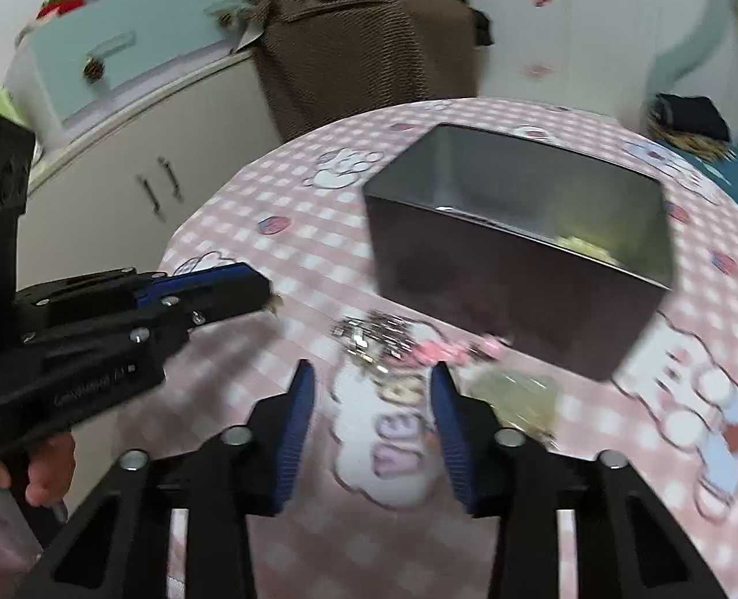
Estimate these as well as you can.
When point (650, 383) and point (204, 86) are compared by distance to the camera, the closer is point (650, 383).
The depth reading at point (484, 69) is 120.7 cm.
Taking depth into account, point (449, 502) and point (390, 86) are 82.0 cm apart.
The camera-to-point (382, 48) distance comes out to 65.8 cm.
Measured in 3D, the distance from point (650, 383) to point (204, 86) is 96.1 cm.
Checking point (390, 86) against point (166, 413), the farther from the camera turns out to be point (390, 86).
